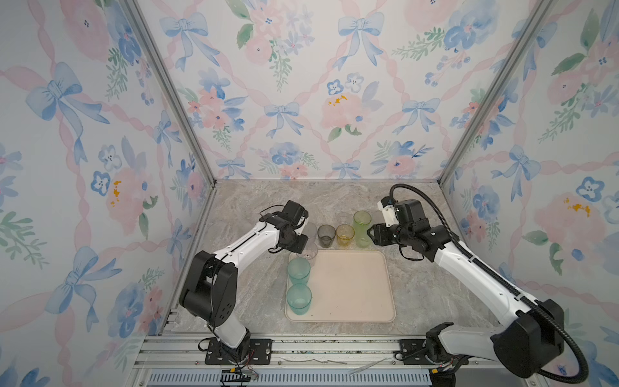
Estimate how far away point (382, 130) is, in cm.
107.2
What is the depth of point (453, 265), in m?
0.523
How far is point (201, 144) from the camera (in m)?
1.116
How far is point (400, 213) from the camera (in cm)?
64.6
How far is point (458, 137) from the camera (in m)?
1.096
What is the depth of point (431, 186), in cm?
123.5
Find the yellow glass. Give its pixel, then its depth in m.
(344, 234), 1.014 m
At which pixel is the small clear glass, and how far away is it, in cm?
(344, 218), 107.7 cm
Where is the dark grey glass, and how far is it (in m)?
(326, 233), 1.016 m
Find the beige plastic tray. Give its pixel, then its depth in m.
(346, 286), 0.903 m
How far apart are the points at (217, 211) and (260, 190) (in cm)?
22.8
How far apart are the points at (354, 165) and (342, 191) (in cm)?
14.8
